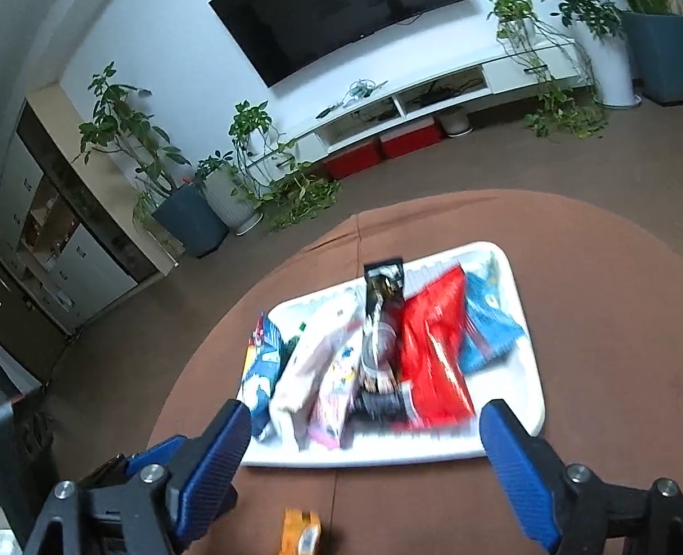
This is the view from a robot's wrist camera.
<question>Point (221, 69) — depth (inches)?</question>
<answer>68.7 inches</answer>
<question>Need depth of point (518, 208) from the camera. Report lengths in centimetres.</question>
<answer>33.3 centimetres</answer>
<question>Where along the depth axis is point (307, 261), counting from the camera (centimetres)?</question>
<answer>47.7 centimetres</answer>
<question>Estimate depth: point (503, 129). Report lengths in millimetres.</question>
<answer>1522 millimetres</answer>
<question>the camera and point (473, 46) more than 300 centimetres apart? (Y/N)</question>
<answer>N</answer>
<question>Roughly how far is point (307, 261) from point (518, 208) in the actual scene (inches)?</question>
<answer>11.1 inches</answer>
